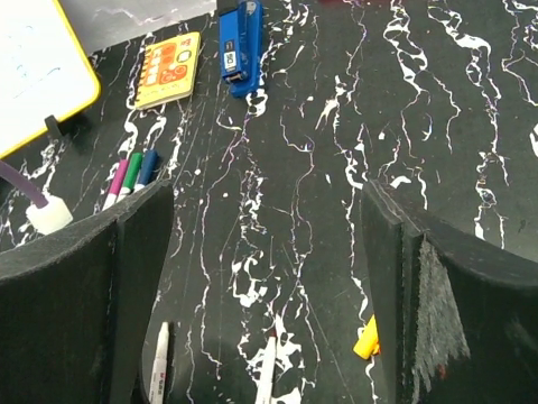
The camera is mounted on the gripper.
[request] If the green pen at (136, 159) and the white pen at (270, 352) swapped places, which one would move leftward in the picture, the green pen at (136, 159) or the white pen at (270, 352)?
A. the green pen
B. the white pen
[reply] B. the white pen
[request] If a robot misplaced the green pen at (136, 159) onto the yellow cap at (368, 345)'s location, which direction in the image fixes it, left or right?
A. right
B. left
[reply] B. left
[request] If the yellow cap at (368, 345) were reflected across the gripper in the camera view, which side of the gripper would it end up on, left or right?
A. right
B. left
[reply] B. left
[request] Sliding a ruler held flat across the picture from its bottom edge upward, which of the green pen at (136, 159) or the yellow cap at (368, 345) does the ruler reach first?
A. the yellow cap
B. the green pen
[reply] A. the yellow cap
